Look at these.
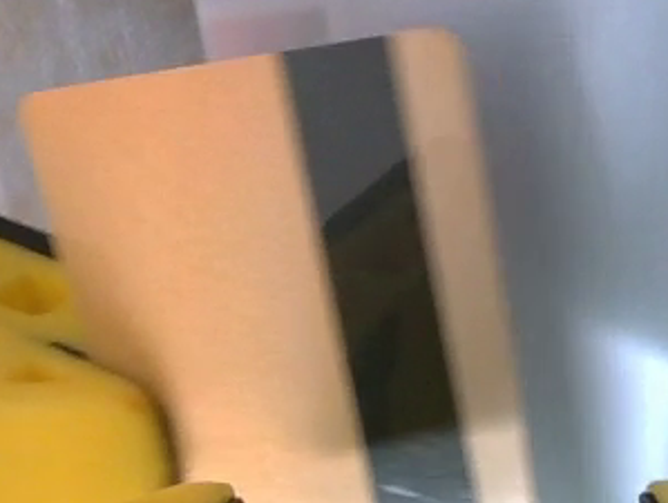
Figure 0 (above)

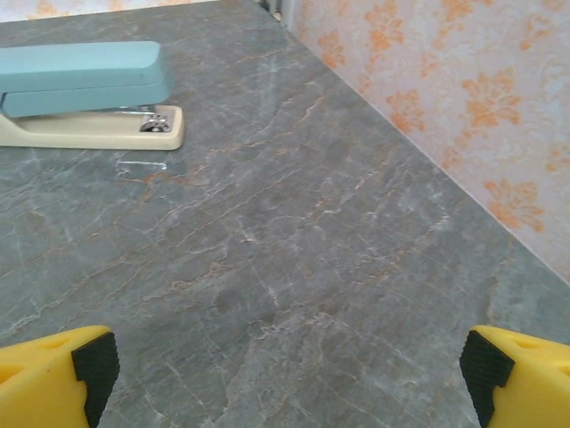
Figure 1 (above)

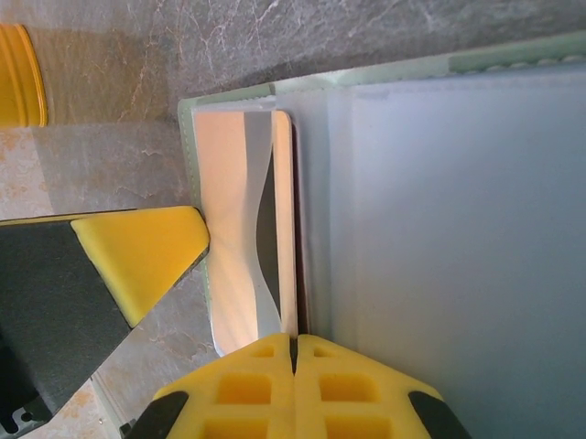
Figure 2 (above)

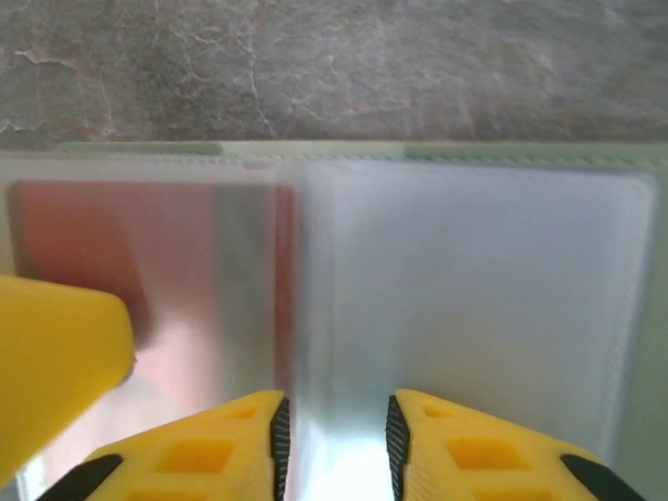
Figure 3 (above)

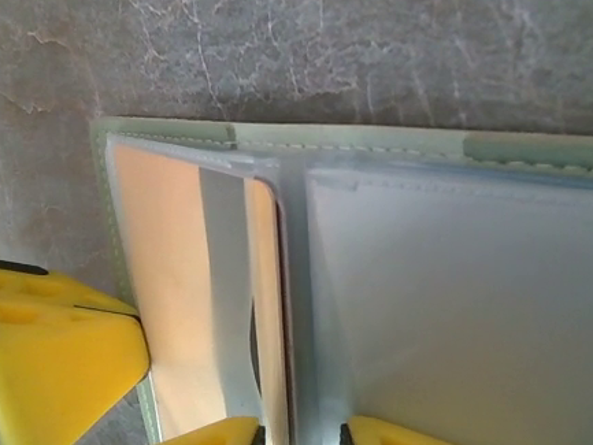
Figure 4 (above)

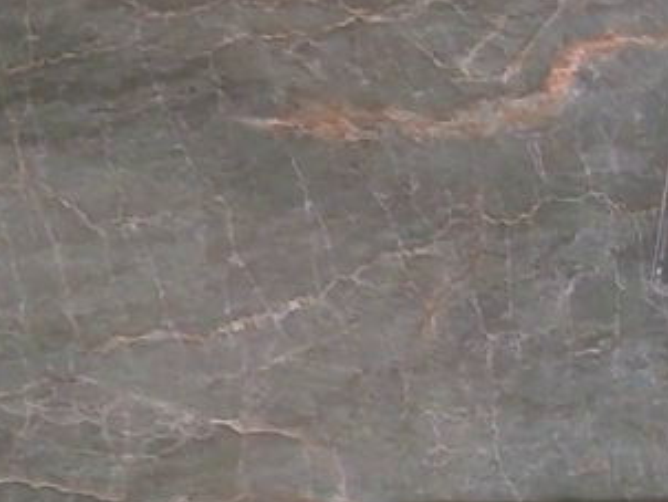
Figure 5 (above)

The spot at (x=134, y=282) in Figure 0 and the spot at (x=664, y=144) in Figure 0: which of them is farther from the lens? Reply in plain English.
The spot at (x=134, y=282) in Figure 0 is further.

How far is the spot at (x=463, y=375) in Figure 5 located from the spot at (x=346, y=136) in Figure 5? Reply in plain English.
Estimated: 73 millimeters.

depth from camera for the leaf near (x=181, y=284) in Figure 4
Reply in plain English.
120 millimeters from the camera.

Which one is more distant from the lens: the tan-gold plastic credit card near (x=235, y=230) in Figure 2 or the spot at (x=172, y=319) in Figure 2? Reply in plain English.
The spot at (x=172, y=319) in Figure 2 is more distant.

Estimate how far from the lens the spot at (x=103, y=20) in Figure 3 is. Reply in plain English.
Maybe 110 millimeters.

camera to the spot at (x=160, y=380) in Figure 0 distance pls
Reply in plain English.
About 110 millimeters.

